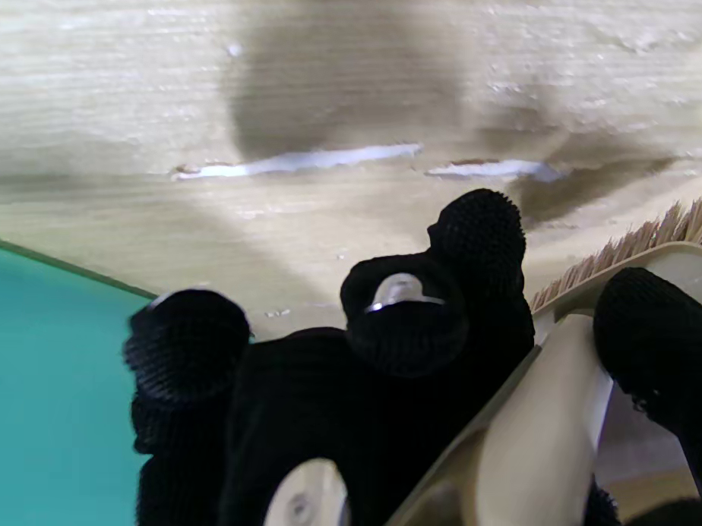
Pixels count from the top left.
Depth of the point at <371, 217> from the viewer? The camera is 16.2 cm from the point at <371, 217>.
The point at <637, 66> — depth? That's 10.4 cm.
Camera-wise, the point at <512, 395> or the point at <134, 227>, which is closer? The point at <512, 395> is closer to the camera.
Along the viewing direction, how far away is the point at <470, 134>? 12.3 cm from the camera.
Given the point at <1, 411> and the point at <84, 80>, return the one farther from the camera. It would be the point at <1, 411>.
